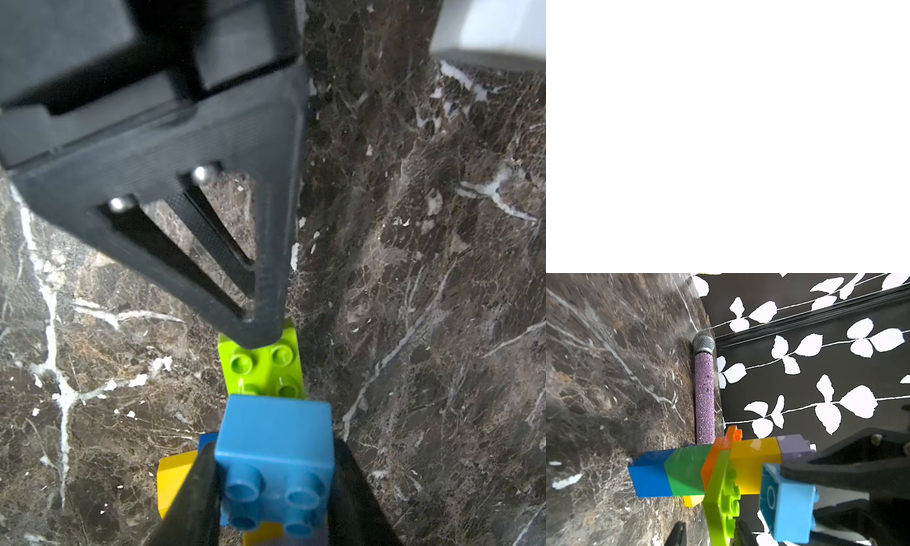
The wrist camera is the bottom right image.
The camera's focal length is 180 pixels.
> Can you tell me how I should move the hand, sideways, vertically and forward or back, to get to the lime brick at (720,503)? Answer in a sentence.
In the end effector's own frame, reaching the lime brick at (720,503) takes a move of 0.3 inches to the right, 0.1 inches up and 0.5 inches forward.
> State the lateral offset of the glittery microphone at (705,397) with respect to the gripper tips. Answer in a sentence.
The lateral offset of the glittery microphone at (705,397) from the gripper fingertips is 0.2 inches to the left.
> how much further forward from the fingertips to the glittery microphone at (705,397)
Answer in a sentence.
In the gripper's forward direction, the gap from the tips to the glittery microphone at (705,397) measures 11.0 inches.
